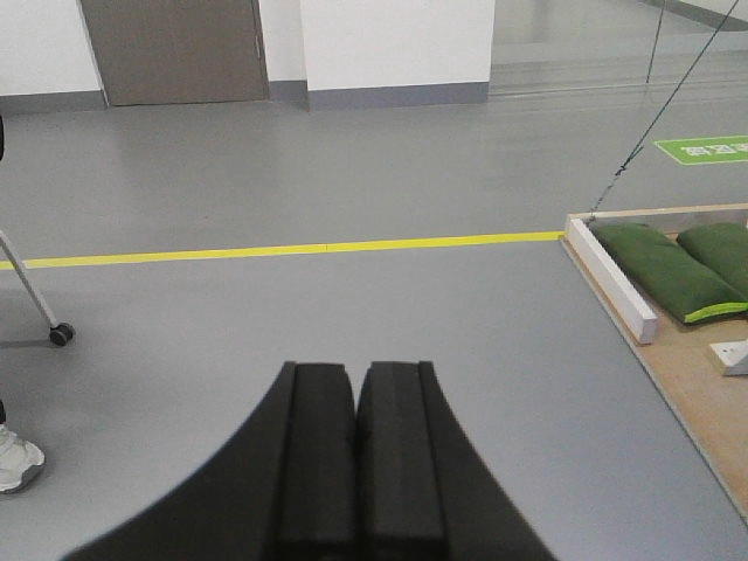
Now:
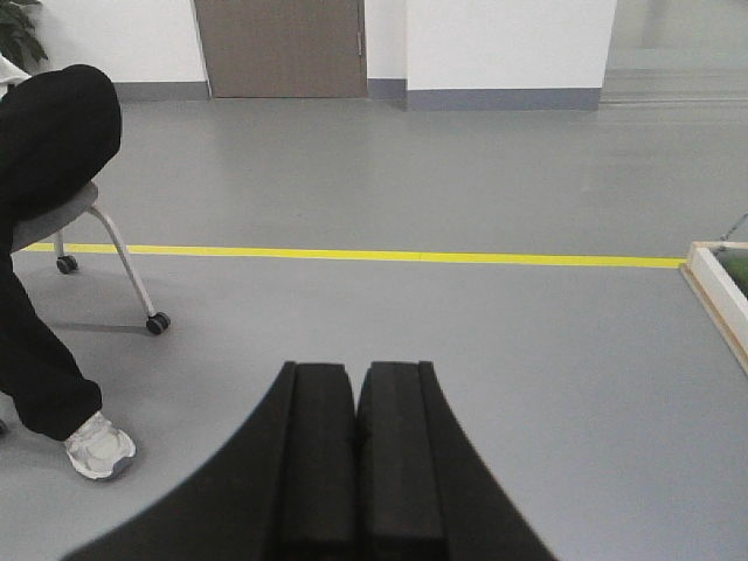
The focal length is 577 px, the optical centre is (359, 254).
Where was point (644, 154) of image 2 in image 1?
[528, 141]
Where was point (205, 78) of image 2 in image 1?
[99, 87]
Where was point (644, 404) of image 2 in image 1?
[530, 361]
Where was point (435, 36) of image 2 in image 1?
[330, 37]
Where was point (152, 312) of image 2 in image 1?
[55, 324]
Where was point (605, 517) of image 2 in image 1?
[499, 462]
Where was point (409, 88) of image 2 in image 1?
[310, 88]
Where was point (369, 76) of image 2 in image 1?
[270, 78]
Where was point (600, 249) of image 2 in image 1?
[491, 228]
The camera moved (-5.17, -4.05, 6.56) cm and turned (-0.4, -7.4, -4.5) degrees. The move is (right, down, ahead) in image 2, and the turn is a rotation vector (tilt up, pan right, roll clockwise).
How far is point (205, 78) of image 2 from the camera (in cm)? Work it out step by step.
Match in image 1: (99, 87)
Lens distortion: small
With the camera's turn undone = (99, 87) rotated by (0.4, 7.4, 4.5) degrees = (197, 74)
Parallax in x = 197 - 205 = -8 px, too small to triangulate
Depth by eye: about 339.3 cm
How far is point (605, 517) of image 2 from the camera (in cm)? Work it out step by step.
Match in image 1: (499, 462)
Lens distortion: small
With the camera's turn undone = (499, 462) rotated by (0.4, 7.4, 4.5) degrees = (563, 479)
Parallax in x = 563 - 605 = -42 px
Pixels from centre = 563 - 359 = 204 px
Depth = (focal length * move right - pixels from centre * move ahead) / parallax = (577 * (-5.17) - 204 * 6.56) / (-42) = (-2983.09 - 1338.24) / (-42) = -4321.33 / (-42) = 102.9 cm
